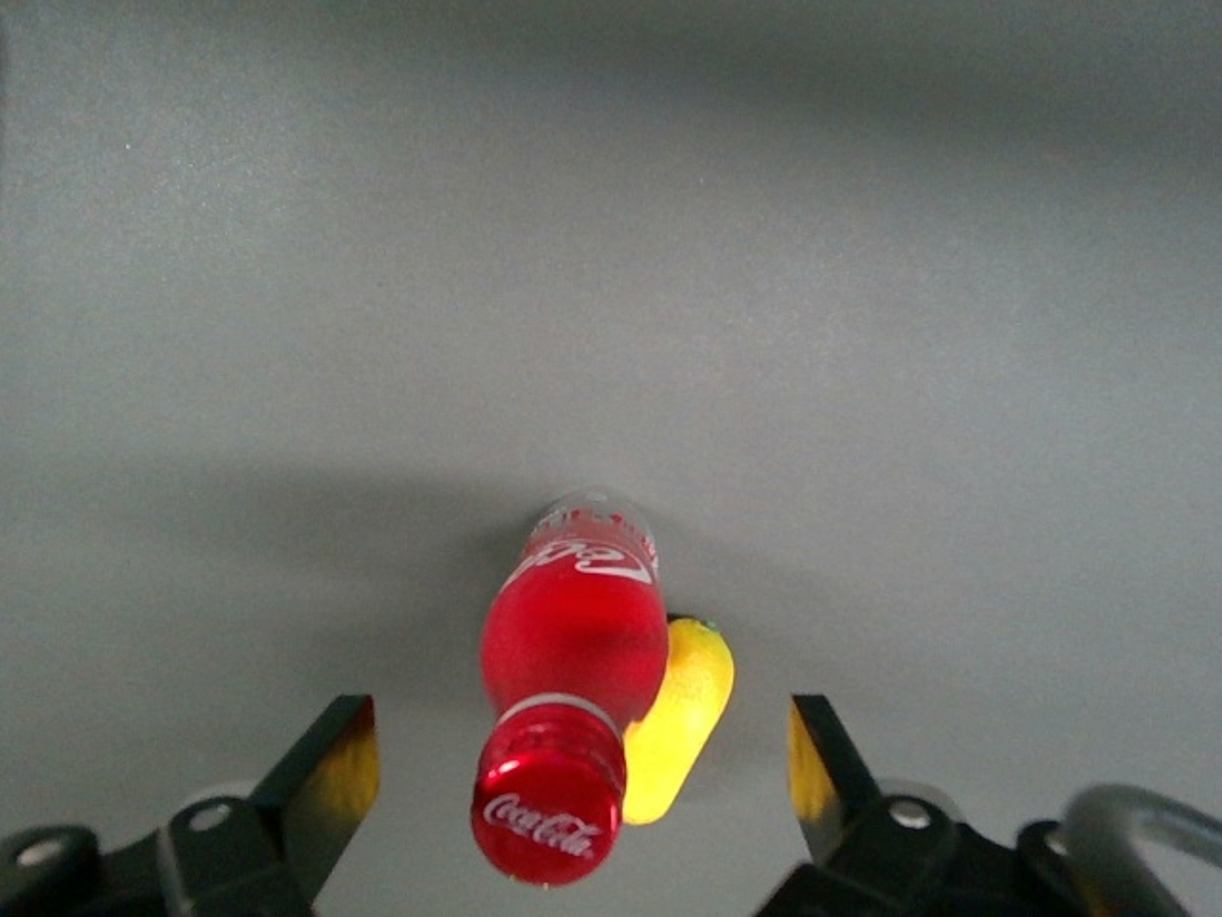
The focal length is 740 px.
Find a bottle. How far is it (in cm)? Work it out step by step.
Position in the image: (575, 631)
Edge pixels: (482, 662), (647, 710)
Size in the image = √((647 - 482)² + (710 - 662)²) = 172 px
True size ≈ 4.1 cm
Distance = focal length × true size / size in the image = 740 × 4.1 / 172 = 17.6 cm
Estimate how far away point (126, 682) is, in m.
0.306
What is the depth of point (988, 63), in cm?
28.0
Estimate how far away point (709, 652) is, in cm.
27.0
